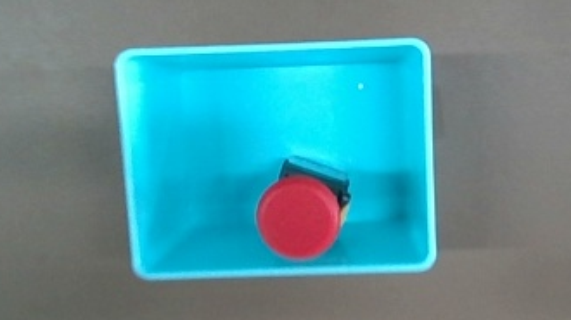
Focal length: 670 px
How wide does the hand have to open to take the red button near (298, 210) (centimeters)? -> 3.7 centimeters
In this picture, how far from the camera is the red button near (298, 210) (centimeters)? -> 29.9 centimeters
